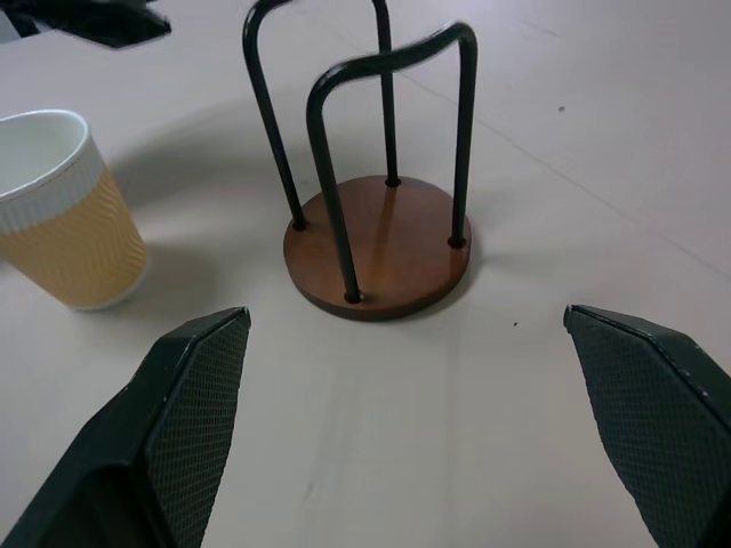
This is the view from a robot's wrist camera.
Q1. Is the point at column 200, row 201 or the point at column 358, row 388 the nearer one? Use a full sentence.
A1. In this photo, of the point at column 200, row 201 and the point at column 358, row 388, the one closer to the camera is the point at column 358, row 388.

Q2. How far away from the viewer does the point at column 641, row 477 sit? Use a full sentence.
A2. The camera sees the point at column 641, row 477 at a depth of 74 millimeters.

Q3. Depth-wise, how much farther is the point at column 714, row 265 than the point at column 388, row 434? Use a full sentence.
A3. Subtracting the depth of the point at column 388, row 434 from that of the point at column 714, row 265 gives 43 millimeters.

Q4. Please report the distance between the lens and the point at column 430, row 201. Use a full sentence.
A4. The photo places the point at column 430, row 201 at a depth of 272 millimeters.

